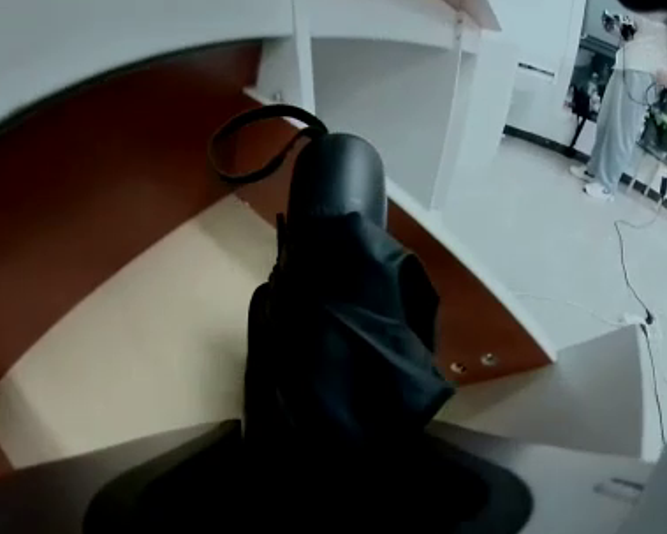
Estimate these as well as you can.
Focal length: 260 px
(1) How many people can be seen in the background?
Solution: One person
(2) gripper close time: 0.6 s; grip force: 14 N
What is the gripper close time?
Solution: 0.6 s
(3) Give me the depth of point (201, 103). Reply in plain English.
Solution: Its depth is about 13.7 centimetres.
(4) How far from the camera would you say point (109, 145) is? Reply in plain English.
Solution: 10.6 centimetres, roughly.
(5) In this photo, does the rounded handle at (335, 180) lie less than 24 centimetres from the point the shot was taken from?
Solution: Yes
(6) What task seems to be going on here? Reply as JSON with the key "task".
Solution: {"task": "moving a folded umbrella into or out of a cabinet compartment"}
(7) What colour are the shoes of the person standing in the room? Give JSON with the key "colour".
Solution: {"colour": "white"}
(8) Depth check: which is nearer the camera, the spot at (125, 339) or point (212, 173)? Reply in plain English.
Solution: That would be the spot at (125, 339).
